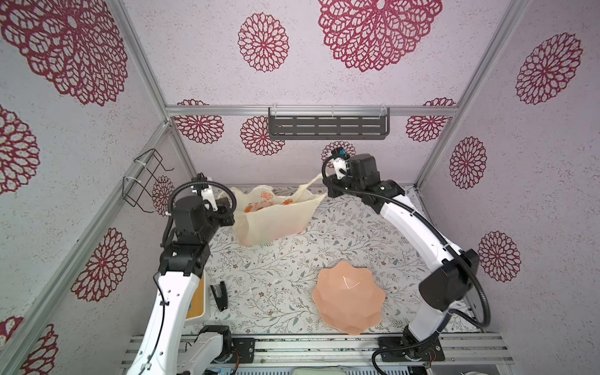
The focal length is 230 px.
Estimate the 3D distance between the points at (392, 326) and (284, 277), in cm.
42.1
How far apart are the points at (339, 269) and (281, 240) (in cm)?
28.5
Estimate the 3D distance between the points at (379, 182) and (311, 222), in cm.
51.0
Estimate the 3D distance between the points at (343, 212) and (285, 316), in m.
0.543
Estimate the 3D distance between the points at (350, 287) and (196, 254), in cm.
61.2
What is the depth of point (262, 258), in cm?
97.4
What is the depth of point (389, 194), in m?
0.566
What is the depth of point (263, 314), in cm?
83.2
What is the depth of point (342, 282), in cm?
88.3
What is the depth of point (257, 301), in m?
0.862
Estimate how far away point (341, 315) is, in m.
0.814
